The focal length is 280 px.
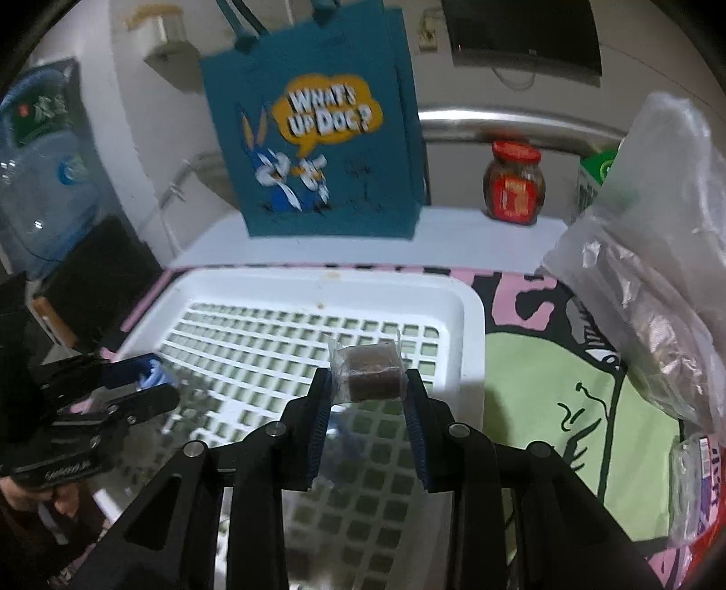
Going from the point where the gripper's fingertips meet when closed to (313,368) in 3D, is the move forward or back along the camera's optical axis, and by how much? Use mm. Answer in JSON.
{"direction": "forward", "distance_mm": 63}

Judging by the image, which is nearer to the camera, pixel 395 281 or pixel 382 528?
pixel 382 528

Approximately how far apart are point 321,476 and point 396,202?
28.2 centimetres

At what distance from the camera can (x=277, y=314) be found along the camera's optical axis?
0.239 meters

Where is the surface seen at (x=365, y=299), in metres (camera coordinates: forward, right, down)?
(0.222, 0.001, -0.004)

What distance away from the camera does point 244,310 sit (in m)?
0.251

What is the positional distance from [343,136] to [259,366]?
0.259m

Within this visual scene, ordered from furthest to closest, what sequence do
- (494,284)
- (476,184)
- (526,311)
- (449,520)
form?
(476,184) → (494,284) → (526,311) → (449,520)

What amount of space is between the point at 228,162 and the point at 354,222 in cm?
20.6

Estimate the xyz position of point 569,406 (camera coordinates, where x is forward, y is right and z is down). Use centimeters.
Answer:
(14.1, 13.8, 6.9)

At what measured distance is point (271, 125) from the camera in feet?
0.945

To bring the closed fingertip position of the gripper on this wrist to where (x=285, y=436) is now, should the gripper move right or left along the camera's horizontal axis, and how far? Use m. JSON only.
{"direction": "left", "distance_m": 0.024}

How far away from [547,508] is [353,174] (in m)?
0.336

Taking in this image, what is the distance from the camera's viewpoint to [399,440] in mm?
146

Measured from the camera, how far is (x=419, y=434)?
8.0 cm

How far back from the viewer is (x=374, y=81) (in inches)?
8.70

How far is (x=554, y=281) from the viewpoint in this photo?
0.723ft

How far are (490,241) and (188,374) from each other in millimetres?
343

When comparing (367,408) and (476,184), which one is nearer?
(367,408)

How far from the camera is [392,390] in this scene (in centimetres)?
11.4

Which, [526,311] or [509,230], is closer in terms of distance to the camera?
[526,311]

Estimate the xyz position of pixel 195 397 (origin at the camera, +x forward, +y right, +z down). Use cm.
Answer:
(18.5, -13.6, 7.5)

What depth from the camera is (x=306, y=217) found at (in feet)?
1.180

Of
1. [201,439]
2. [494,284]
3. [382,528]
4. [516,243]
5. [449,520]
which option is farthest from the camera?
[516,243]

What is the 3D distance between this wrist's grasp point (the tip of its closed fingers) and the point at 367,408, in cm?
4.5

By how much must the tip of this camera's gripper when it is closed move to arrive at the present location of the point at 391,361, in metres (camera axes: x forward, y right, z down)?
(-0.011, 0.010, -0.012)

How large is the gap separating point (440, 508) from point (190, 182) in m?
0.605
